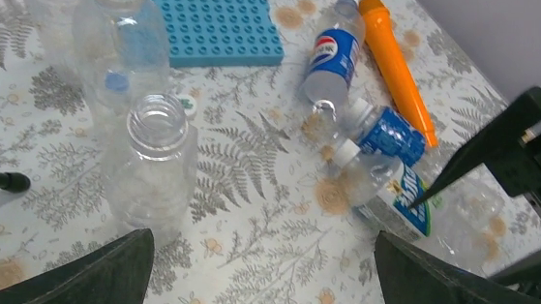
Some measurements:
**Question:** If pixel size alone were used to judge real size, would that method underestimate or overestimate the white cap near (x=347, y=151) relative to the plain bottle near (x=119, y=30)?
**Answer:** Underestimate

**Question:** Assuming they are the same real size, which would fill less of this camera's frame, the white cap near (x=347, y=151) or the plain bottle near (x=119, y=30)?
**Answer:** The white cap

**Question:** Which way should the gripper drift, right or left, to bump into the plain bottle near (x=119, y=30)?
**Answer:** Left

